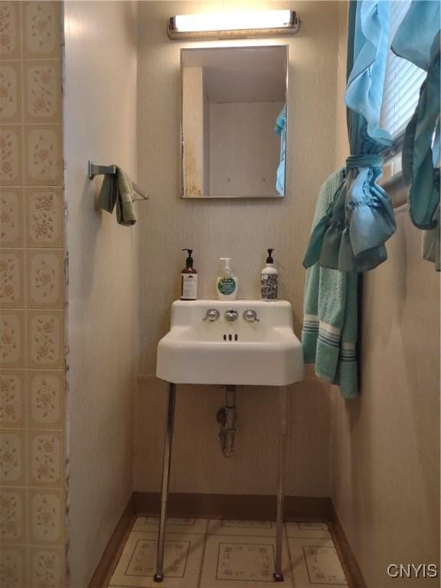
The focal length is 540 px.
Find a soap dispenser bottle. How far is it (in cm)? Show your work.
Location: (269, 279)
Opposite edges: (268, 299), (270, 249)
Size in pixels = √((270 - 268)² + (299 - 249)²) = 50 px
Actual size ≈ 18.5 cm
Distance from the camera = focal length · actual size / size in pixels = 540 · 18.5 / 50 = 199.8 cm
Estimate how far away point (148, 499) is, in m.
2.060
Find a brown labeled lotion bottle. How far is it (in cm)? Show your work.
Location: (188, 279)
Opposite edges: (188, 249), (188, 299)
Size in pixels = 299 - 249 = 50 px
Actual size ≈ 18.6 cm
Distance from the camera = focal length · actual size / size in pixels = 540 · 18.6 / 50 = 200.9 cm
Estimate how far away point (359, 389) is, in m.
1.651
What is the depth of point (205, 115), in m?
2.011
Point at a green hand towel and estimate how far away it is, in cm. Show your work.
Location: (331, 312)
Opposite edges: (327, 179), (345, 397)
Size in pixels = √((345 - 327)² + (397 - 179)²) = 219 px
Actual size ≈ 66.8 cm
Distance from the camera = focal length · actual size / size in pixels = 540 · 66.8 / 219 = 164.7 cm
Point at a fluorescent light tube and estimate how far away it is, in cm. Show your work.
Location: (233, 21)
Opposite edges: (174, 24), (291, 19)
Size in pixels = √((291 - 174)² + (24 - 19)²) = 117 px
Actual size ≈ 41.8 cm
Distance from the camera = focal length · actual size / size in pixels = 540 · 41.8 / 117 = 192.9 cm
